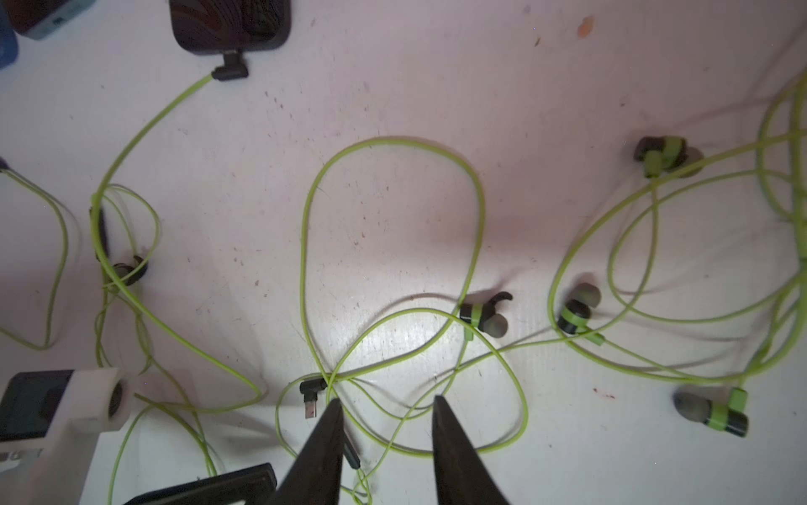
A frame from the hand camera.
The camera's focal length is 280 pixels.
Horizontally, the phone at pixel (214, 25) is offset from the gripper to the left.
I need to move sideways to line up with the plug at pixel (312, 386), and the move is 52mm left.
Looking down the gripper's axis, the fingertips are behind the phone at pixel (214, 25) by 131mm.
The approach depth from the fingertips to the plug at pixel (312, 386) is about 67mm.
